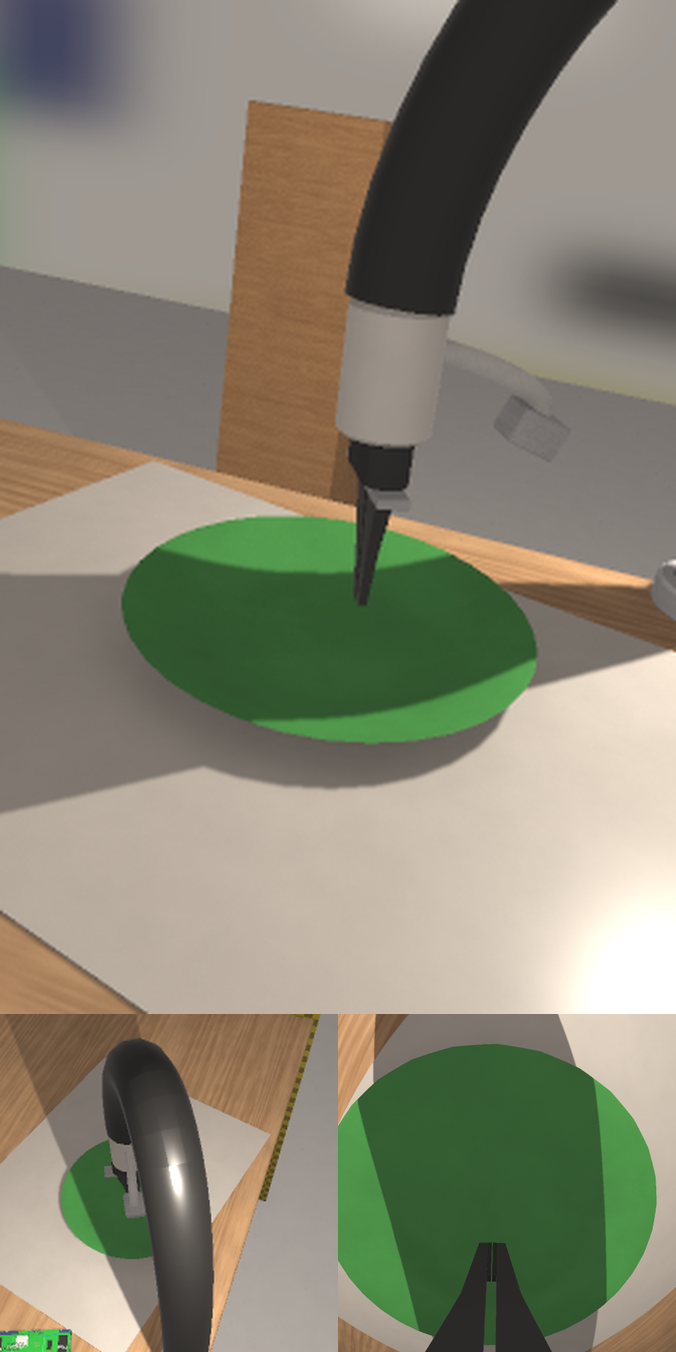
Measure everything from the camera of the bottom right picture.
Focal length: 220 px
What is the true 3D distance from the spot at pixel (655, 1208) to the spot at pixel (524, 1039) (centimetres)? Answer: From the spot at pixel (655, 1208) to the spot at pixel (524, 1039) it is 15.0 centimetres.
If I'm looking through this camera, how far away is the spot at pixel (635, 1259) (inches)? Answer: The estimated depth of the spot at pixel (635, 1259) from the camera is 6.3 inches.
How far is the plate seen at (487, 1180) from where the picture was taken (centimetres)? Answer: The plate seen at (487, 1180) has a depth from the camera of 14.5 centimetres.
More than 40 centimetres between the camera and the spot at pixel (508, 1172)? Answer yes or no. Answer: No
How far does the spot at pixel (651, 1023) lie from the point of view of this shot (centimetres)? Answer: The spot at pixel (651, 1023) is at a depth of 11.2 centimetres.
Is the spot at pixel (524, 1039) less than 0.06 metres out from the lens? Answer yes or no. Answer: No
